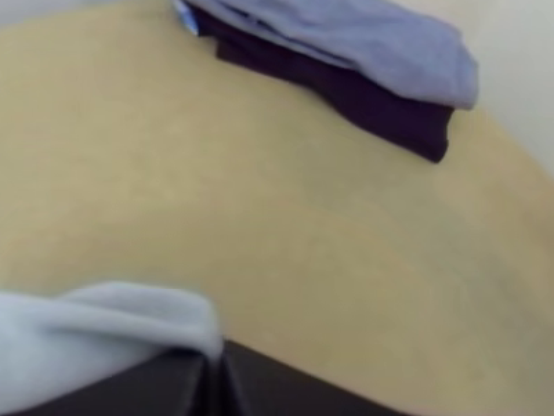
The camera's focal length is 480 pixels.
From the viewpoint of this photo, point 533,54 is 1483 millimetres away.
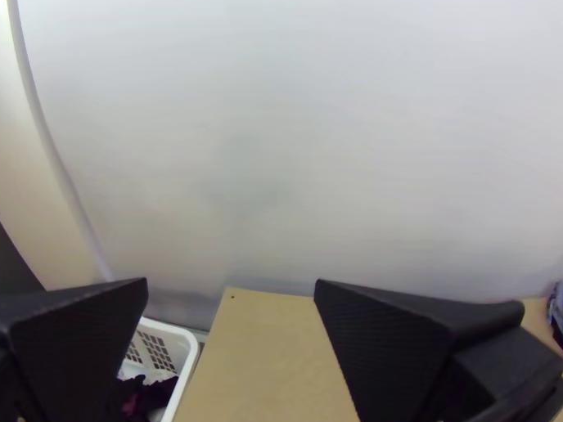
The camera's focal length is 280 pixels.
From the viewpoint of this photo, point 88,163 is 545 millimetres away.
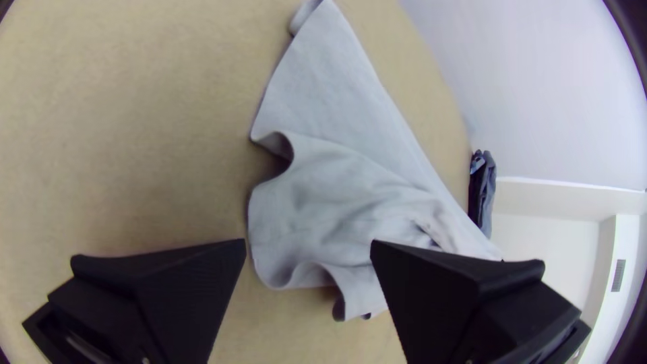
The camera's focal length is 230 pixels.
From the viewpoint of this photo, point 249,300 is 129 millimetres away.
